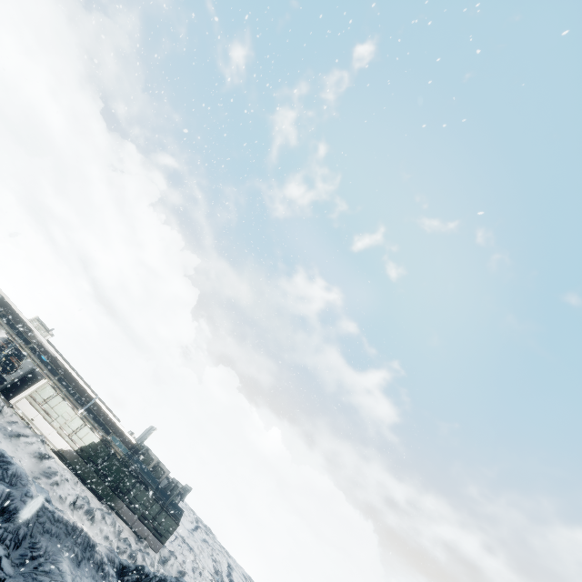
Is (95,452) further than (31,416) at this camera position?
Yes

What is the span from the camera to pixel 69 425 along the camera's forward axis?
82.8 ft

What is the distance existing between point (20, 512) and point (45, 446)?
54.7ft

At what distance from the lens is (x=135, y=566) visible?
1767cm

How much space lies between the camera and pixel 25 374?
2452cm

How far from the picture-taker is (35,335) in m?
27.7

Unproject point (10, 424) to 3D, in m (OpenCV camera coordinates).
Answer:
(-20.62, 9.79, 21.39)

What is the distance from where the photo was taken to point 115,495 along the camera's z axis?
84.4 feet

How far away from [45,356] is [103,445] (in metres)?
9.89

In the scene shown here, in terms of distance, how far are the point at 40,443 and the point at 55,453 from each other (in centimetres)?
314

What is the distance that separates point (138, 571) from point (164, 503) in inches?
484

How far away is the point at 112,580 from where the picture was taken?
14.0 metres

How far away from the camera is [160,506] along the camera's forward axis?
1078 inches

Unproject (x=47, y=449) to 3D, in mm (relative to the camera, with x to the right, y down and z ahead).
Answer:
(-19736, 12874, 23609)

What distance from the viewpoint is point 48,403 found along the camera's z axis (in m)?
24.8

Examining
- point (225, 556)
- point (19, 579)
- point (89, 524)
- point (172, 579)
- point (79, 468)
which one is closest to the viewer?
point (19, 579)

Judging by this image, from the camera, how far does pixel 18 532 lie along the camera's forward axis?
10.8 m

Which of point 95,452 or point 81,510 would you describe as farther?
point 95,452

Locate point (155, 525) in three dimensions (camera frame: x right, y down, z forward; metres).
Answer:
(-12.44, 21.58, 26.81)

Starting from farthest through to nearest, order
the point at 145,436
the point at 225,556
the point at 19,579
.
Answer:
the point at 225,556 → the point at 145,436 → the point at 19,579

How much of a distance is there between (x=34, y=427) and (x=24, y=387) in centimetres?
340

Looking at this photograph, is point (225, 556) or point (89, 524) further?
point (225, 556)

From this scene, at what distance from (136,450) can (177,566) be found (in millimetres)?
11678
